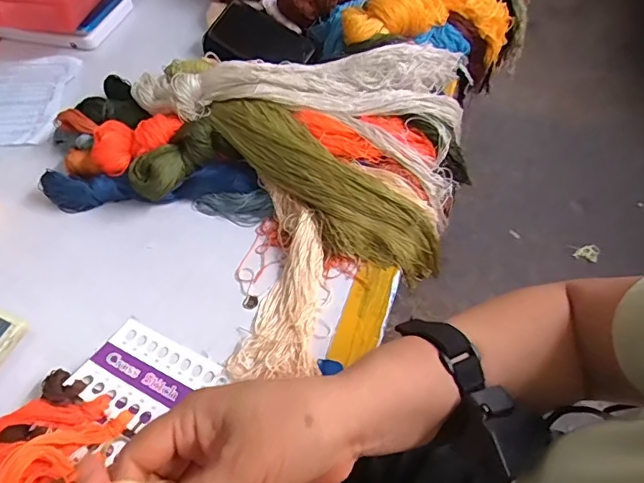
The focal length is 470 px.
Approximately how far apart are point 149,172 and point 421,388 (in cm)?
39.7

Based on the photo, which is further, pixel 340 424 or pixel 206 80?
pixel 206 80

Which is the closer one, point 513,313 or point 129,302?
point 513,313

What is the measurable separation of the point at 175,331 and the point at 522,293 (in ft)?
1.053

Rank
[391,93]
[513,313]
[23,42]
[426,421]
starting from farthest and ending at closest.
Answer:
[23,42] → [391,93] → [513,313] → [426,421]

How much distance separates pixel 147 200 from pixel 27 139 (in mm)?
237

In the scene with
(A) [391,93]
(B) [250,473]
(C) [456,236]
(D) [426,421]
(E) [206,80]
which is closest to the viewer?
(B) [250,473]

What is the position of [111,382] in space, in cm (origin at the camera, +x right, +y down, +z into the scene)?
(-19.4, 13.0, 42.8)

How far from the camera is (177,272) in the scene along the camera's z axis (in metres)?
0.514

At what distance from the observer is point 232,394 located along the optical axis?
0.827 ft

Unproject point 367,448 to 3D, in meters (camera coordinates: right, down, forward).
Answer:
(0.025, 0.117, 0.269)

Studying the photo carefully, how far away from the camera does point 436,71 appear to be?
0.665 meters

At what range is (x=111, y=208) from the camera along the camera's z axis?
1.854ft

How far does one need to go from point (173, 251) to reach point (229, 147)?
0.139 m

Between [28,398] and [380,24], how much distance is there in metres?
0.599

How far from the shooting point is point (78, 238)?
21.13 inches

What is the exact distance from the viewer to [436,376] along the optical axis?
29.1 centimetres

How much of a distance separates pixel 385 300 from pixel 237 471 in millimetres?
285

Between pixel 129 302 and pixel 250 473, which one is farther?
pixel 129 302

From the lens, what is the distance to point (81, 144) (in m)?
0.593

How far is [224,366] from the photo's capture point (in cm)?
44.6

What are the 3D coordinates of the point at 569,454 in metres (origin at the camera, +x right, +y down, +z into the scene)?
(0.136, 0.118, 0.270)

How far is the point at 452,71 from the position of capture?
0.697m
